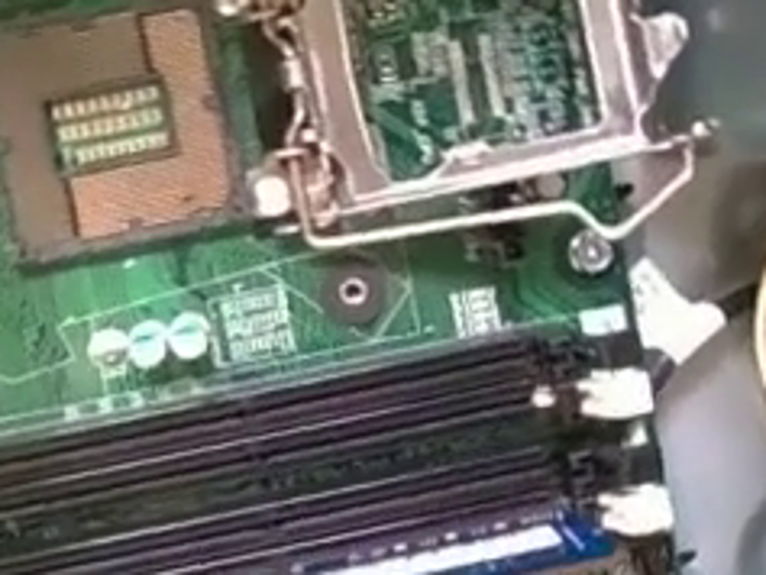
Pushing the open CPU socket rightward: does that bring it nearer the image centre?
yes
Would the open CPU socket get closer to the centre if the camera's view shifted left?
yes
